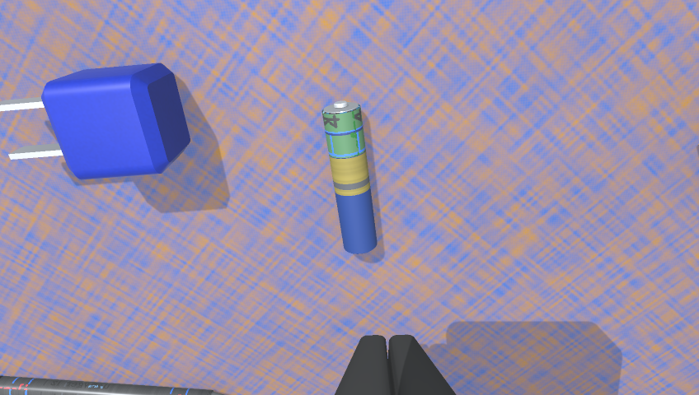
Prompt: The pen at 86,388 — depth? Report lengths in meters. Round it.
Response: about 0.17 m

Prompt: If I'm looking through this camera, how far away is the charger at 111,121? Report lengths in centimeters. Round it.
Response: about 10 cm

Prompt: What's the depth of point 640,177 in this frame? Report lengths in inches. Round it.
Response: about 5 in

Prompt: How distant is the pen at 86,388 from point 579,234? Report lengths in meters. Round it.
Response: about 0.18 m

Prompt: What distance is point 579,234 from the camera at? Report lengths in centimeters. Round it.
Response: about 14 cm

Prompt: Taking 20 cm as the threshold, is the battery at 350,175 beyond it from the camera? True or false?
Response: false

